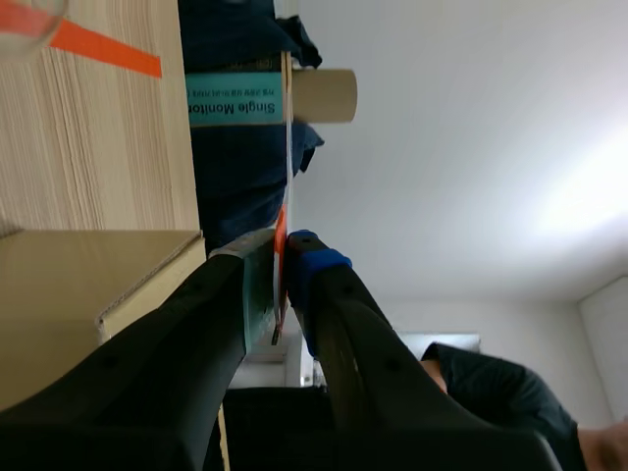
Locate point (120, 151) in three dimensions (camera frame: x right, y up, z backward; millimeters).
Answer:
(-163, 67, -311)

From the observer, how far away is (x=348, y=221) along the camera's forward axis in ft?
5.622

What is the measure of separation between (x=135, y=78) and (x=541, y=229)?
5.828ft

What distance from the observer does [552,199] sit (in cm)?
149.1

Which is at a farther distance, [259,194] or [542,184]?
[542,184]

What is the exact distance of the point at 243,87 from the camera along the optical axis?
1.711ft

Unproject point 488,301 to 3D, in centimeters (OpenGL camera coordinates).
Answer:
(110.2, -45.0, -250.9)

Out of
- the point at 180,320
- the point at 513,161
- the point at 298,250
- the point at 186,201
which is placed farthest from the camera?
the point at 513,161

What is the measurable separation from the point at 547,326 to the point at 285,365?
5.482ft

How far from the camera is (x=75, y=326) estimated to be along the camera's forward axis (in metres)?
0.120

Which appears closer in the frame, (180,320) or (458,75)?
(180,320)

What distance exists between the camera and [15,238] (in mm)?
202

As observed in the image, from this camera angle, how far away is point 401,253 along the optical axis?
196.7 centimetres

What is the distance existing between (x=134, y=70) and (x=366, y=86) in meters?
0.832

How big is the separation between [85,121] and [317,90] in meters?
0.360

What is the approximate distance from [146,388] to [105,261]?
0.127m

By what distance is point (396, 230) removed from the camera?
5.795ft

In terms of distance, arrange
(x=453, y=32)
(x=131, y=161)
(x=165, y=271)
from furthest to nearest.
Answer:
(x=453, y=32) → (x=131, y=161) → (x=165, y=271)

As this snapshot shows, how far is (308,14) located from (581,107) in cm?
81.9

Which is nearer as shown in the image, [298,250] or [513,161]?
[298,250]

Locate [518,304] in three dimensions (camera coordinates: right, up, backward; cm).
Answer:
(129.8, -46.8, -249.5)

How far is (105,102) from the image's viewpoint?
0.290 meters

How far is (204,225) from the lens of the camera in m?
0.591
